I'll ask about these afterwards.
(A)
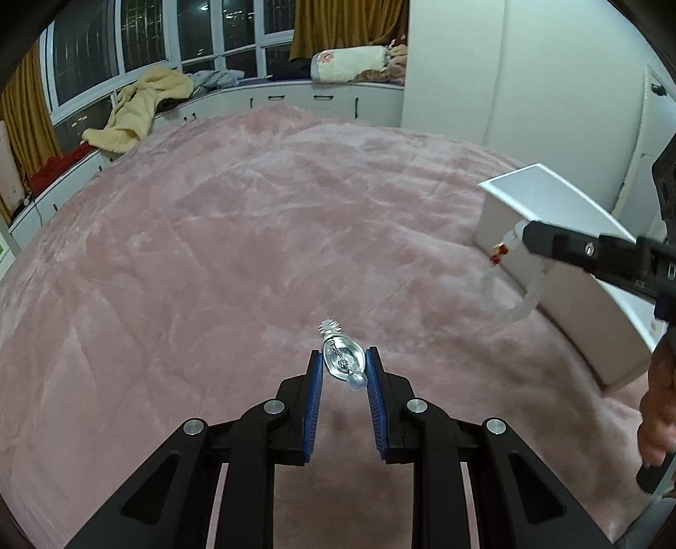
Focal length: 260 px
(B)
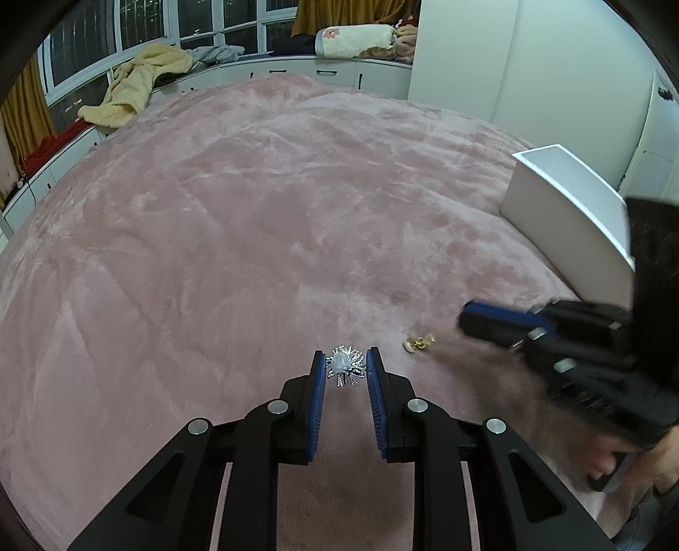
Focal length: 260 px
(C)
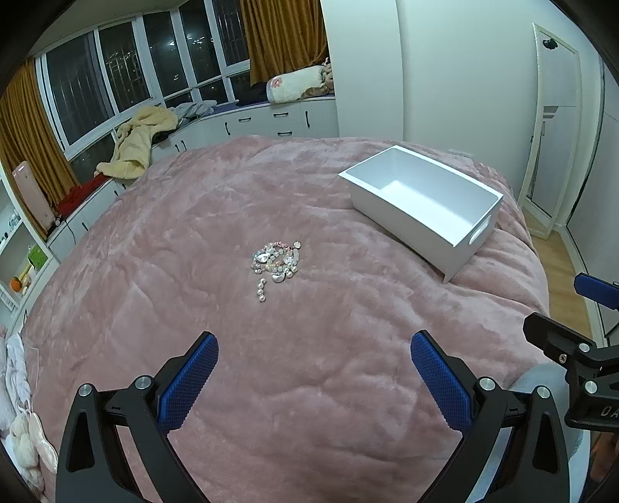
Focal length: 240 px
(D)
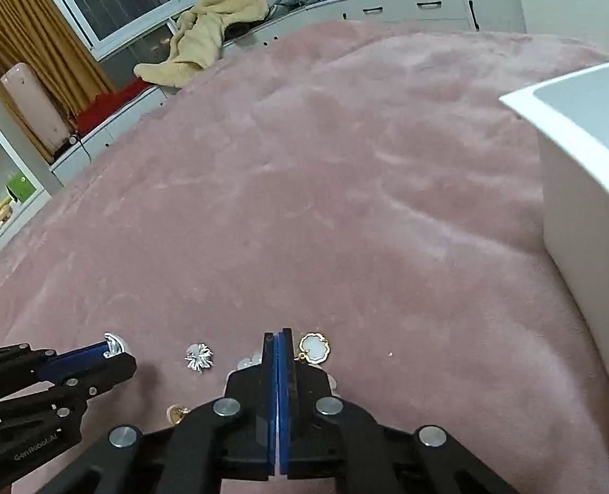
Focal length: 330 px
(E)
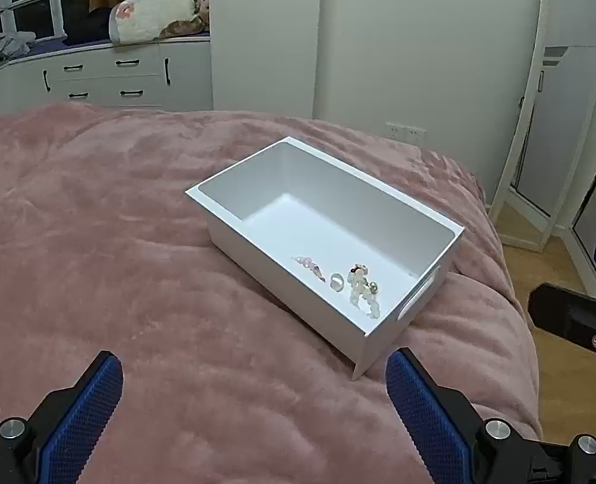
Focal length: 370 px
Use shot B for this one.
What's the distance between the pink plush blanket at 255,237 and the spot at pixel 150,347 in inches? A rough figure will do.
Just about 5 inches.
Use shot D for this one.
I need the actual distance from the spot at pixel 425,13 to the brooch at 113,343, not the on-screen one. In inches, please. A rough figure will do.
Approximately 65 inches.
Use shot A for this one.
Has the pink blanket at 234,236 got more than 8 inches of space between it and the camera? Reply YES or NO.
YES
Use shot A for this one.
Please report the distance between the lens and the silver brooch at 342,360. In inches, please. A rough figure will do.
4 inches or so.
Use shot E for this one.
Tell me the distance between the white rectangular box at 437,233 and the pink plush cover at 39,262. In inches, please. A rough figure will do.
Just about 21 inches.
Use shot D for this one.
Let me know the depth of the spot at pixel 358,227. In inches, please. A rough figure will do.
It's about 9 inches away.
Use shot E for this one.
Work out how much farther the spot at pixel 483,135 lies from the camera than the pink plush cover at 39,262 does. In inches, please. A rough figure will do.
37 inches, approximately.
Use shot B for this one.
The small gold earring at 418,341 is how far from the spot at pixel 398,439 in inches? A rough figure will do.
About 5 inches.
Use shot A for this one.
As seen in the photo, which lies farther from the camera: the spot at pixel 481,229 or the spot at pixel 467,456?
That's the spot at pixel 481,229.
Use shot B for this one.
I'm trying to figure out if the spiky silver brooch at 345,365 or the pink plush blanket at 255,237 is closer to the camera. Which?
Closer: the spiky silver brooch
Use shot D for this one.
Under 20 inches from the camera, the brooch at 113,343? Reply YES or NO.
YES
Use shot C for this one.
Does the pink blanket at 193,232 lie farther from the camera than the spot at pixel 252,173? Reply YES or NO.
NO
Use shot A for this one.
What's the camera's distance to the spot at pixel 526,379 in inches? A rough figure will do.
Looks like 7 inches.
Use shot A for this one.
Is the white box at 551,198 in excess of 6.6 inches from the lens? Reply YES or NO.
YES
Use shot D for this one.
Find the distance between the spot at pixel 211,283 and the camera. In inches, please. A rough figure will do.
About 10 inches.
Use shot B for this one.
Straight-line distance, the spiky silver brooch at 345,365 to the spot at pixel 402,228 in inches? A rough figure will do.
Approximately 7 inches.
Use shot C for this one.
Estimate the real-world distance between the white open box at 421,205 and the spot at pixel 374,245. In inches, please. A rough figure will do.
7 inches
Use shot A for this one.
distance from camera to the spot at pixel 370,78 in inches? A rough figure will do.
46 inches, roughly.
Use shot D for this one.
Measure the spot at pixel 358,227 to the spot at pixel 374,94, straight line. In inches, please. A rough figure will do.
It comes to 9 inches.
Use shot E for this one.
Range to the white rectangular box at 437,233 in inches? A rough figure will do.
Roughly 16 inches.
